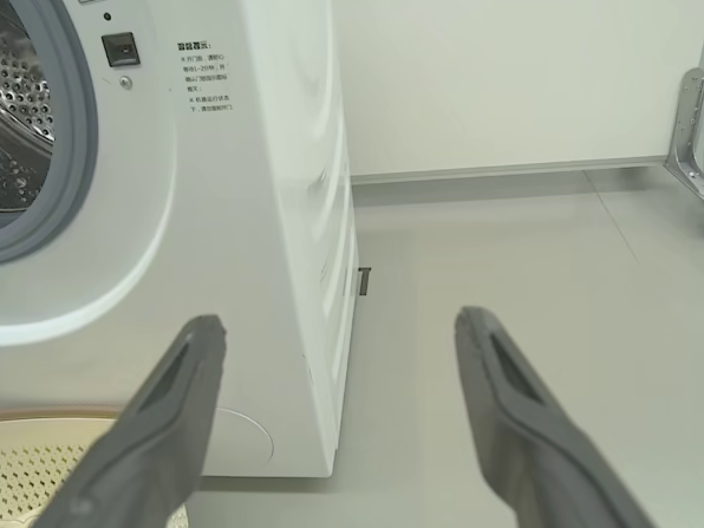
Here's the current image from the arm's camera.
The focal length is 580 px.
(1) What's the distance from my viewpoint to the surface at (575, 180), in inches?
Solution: 46.3
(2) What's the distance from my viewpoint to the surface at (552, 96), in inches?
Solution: 39.8
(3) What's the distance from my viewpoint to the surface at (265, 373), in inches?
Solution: 21.1
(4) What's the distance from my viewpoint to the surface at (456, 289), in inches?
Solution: 36.0
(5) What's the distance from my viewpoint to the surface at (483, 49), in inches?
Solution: 38.1
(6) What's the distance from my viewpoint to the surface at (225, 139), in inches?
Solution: 16.0
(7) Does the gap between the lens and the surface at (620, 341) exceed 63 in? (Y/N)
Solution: N.
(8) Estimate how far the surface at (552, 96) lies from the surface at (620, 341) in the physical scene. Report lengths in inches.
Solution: 17.8
